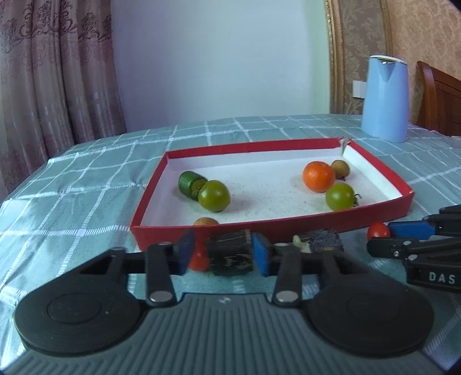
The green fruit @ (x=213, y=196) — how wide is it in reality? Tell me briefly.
My estimate is 34mm.
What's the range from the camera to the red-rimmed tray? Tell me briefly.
Around 253mm.
